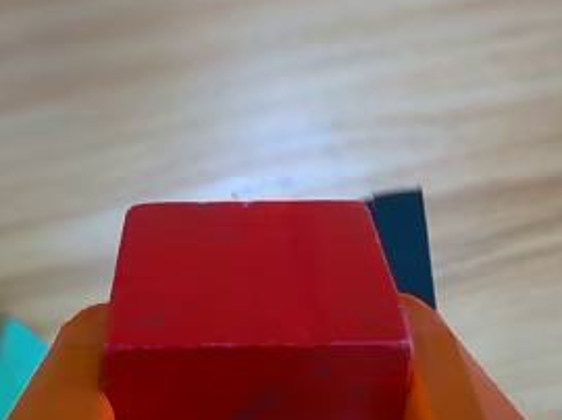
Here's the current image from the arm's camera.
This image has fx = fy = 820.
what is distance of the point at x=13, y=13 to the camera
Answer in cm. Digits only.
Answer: 29.2
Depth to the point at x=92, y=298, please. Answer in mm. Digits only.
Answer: 320
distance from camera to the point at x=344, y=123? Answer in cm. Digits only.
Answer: 32.2
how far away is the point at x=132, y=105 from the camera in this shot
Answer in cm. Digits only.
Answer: 30.7
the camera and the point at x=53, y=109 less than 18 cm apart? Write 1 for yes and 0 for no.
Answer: 0
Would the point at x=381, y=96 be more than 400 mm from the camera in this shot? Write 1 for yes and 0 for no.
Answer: 0
